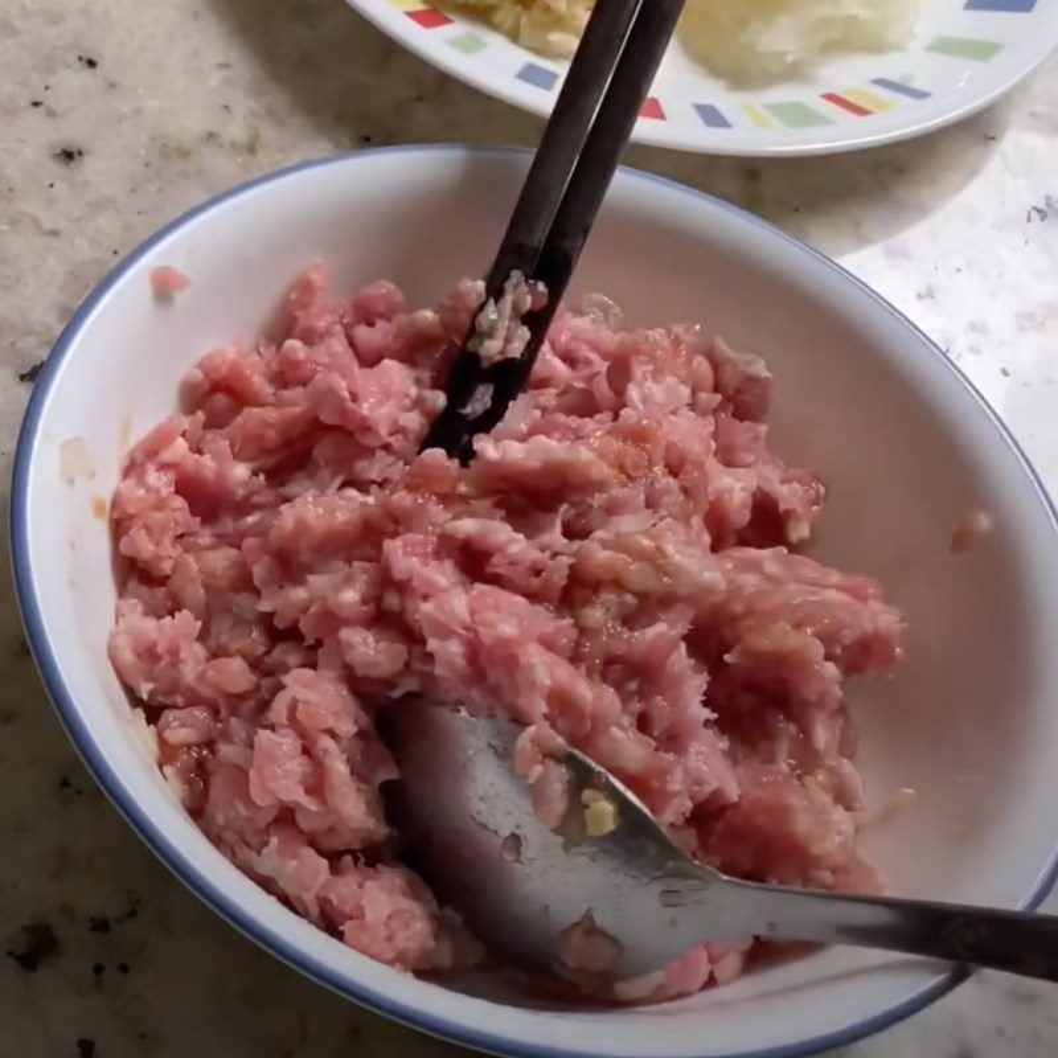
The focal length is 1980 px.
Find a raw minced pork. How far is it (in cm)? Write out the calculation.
Pixel: (486, 606)
Edge pixels: (121, 542), (888, 664)
Apparent size = sqrt((888 - 121)**2 + (664 - 542)**2) = 777 px
Actual size ~ 13.5 cm
Depth = focal length * actual size / apparent size = 1980 * 13.5 / 777 = 34.4 cm
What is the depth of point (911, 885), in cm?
33.5
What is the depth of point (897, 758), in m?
0.36
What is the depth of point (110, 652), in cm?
33.0
